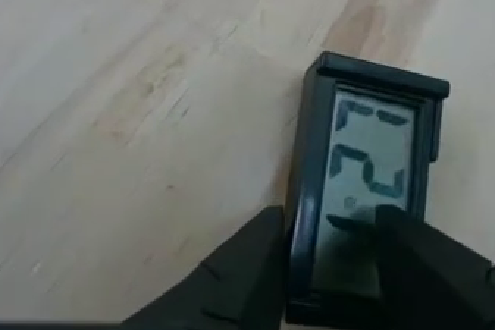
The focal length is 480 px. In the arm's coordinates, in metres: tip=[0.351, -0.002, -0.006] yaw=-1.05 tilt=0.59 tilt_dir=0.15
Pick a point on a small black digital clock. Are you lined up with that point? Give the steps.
Small black digital clock: pixel (370, 170)
Where the gripper would land: (333, 222)
Gap right in the picture ≈ 0.010 m
Gap up in the picture ≈ 0.012 m
Picture right, in the arm's axes = (cos(yaw), sin(yaw)) = (cos(-1.05), sin(-1.05)) = (0.498, -0.867)
Picture up, in the arm's axes = (-sin(yaw), cos(yaw)) = (0.867, 0.498)
Move = gap right * picture right + gap up * picture up = 0.010 * (0.498, -0.867) + 0.012 * (0.867, 0.498) = (0.015, -0.003) m
Target = tip + move = (0.351, -0.002) + (0.015, -0.003) = (0.366, -0.005) m
Distance to move = sqrt(0.015^2 + (-0.003)^2) = 0.015 m
Lined up (within 0.02 m)? 0.015 < 0.02, so yes
